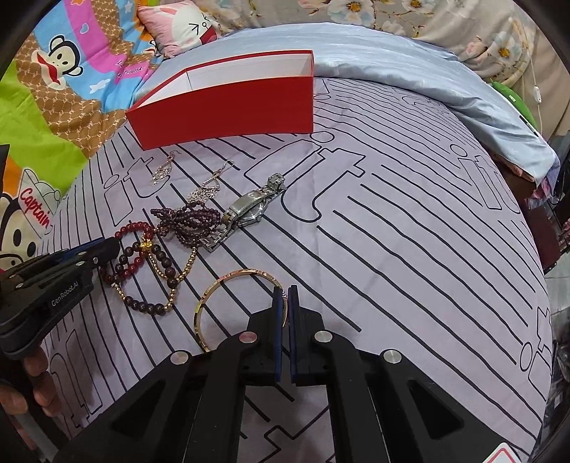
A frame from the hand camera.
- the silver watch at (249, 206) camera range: 161 millimetres
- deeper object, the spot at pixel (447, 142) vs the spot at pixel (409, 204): The spot at pixel (447, 142)
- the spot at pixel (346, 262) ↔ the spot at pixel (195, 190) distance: 143 millimetres
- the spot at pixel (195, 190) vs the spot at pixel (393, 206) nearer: The spot at pixel (393, 206)
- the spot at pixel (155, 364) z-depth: 110 millimetres
